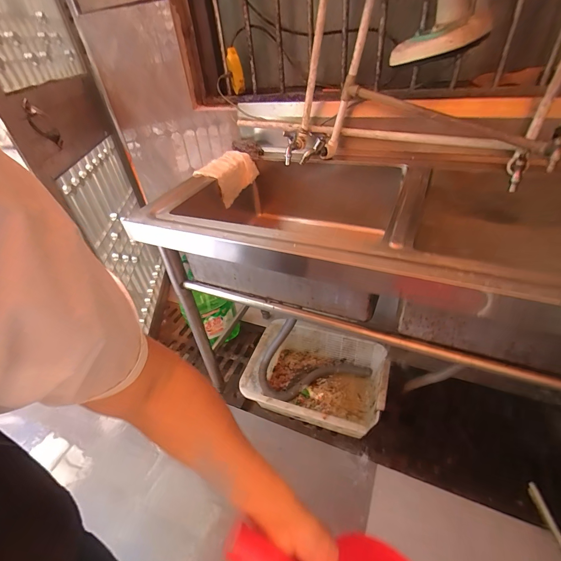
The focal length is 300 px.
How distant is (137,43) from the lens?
110.6 cm

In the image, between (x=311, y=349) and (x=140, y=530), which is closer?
(x=140, y=530)

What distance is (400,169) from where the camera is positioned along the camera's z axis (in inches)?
33.25

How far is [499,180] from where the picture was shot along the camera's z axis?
734mm

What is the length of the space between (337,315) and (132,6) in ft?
4.11

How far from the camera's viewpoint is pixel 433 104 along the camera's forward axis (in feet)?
2.67

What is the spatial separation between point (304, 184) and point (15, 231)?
96.2 centimetres

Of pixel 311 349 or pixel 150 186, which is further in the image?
pixel 150 186

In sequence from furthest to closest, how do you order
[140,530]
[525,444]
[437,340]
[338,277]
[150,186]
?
[150,186]
[525,444]
[140,530]
[437,340]
[338,277]

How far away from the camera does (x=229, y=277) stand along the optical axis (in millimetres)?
772

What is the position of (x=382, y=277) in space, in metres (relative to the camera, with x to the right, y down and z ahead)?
(0.165, -0.003, 0.488)

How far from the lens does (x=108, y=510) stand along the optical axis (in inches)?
35.25

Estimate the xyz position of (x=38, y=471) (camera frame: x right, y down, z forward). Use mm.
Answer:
(-407, 323, 499)

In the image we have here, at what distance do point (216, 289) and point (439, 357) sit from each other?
557 mm

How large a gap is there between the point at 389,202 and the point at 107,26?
119.9 cm

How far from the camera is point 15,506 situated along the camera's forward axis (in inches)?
16.86

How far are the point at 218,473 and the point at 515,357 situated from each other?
55.8 cm

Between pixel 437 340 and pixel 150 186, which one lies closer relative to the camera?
pixel 437 340

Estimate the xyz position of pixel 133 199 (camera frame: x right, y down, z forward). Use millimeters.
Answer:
(-723, -395, 1478)

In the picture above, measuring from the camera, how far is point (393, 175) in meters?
0.86

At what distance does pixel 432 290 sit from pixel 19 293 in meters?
0.48

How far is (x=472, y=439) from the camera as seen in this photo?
1.03 metres

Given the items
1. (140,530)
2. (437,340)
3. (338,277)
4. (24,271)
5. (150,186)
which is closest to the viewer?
(24,271)
